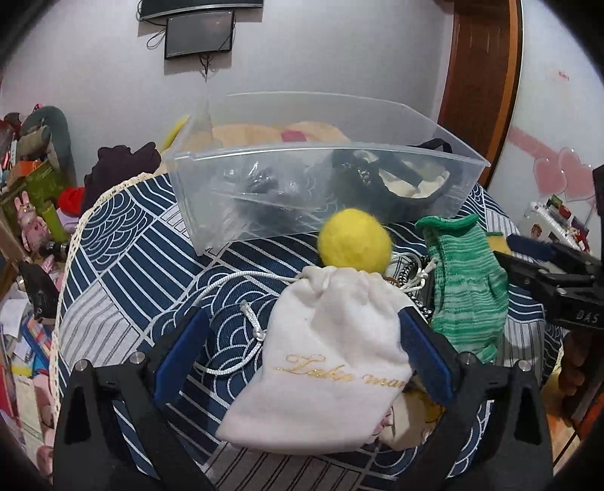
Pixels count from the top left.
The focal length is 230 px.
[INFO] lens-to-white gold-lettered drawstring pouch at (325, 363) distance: 0.085 m
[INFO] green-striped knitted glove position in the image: (466, 287)
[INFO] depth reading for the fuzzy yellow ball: 0.125 m
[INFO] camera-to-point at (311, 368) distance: 0.084 m
